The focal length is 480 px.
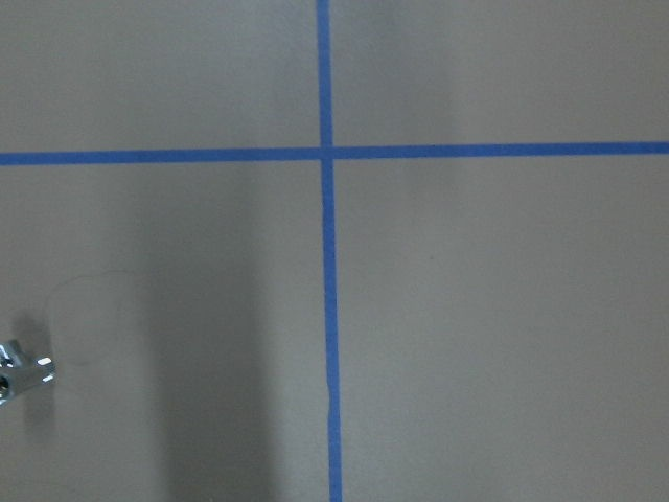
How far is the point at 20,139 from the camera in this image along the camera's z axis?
381mm

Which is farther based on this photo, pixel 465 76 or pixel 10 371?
pixel 465 76

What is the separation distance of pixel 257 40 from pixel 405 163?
0.153m

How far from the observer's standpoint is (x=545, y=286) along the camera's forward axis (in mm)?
385

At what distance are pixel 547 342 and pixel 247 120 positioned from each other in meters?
0.297

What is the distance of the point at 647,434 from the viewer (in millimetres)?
385

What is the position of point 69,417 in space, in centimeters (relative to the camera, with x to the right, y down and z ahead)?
(-21.1, 13.4, 38.2)

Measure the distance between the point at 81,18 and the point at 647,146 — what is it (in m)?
0.464

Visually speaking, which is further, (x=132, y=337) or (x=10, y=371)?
(x=132, y=337)

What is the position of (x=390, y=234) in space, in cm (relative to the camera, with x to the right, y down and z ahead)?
(4.4, -1.2, 38.4)

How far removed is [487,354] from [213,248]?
0.233 meters

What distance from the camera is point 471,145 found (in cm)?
38.4

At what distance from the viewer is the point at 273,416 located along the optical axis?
1.255 ft

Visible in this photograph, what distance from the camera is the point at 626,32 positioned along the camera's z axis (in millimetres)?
385

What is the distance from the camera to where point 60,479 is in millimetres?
382

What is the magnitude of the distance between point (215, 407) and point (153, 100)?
24.8cm

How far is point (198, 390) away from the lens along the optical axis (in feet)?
1.254

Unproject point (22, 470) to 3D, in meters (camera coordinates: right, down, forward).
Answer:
(-0.249, 0.176, 0.381)

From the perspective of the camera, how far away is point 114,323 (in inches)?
15.04

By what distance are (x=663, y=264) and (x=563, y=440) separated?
0.533 feet
